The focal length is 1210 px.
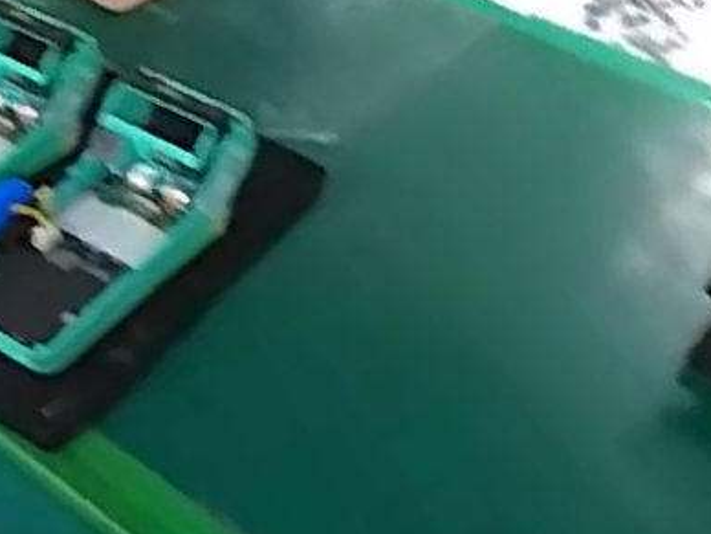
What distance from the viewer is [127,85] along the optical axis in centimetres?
62.1

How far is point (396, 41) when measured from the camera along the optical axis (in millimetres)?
800

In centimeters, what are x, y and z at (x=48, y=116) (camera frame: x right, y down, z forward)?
(-16.6, -8.2, 64.4)

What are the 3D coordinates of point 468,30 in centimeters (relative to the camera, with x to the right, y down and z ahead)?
(7.4, -15.7, 82.2)

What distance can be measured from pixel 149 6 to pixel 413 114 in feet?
0.611

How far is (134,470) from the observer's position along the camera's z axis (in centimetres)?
53.3

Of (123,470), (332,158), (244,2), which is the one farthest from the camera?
(244,2)

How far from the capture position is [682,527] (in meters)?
0.596

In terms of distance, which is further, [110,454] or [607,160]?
[607,160]

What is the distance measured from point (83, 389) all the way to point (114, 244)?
94mm

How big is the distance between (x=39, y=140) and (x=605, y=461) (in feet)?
1.119

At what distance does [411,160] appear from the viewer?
743 millimetres

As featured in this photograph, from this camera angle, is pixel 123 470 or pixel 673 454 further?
pixel 673 454

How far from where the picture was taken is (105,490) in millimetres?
522

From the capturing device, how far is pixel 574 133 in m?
0.792

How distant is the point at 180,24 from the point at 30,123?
160 mm

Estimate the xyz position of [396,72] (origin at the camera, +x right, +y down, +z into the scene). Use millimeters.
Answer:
(25, -124, 783)

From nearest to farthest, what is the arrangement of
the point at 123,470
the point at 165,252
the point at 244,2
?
1. the point at 123,470
2. the point at 165,252
3. the point at 244,2

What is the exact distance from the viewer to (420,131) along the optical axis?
29.87 inches

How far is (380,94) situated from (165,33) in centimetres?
14.0

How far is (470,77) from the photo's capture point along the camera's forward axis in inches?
31.36

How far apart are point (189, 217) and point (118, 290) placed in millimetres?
64

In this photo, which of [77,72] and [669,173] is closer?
[77,72]
